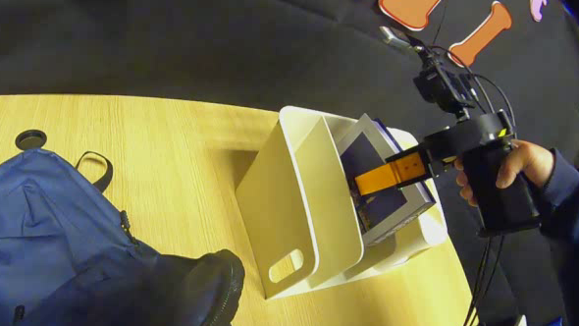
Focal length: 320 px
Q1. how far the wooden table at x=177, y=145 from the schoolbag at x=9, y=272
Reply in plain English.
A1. About 40.3 centimeters, straight-line.

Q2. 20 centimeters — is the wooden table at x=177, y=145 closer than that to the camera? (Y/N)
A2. N

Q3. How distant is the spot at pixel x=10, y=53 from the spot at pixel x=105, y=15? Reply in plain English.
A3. About 18.4 centimeters.

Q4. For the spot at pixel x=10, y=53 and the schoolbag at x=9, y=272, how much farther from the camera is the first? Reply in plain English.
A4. About 15.1 centimeters further away.

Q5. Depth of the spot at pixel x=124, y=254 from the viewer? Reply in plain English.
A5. 28.8 centimeters or so.

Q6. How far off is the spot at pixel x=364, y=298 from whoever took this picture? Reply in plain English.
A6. Estimated at 55.2 centimeters.

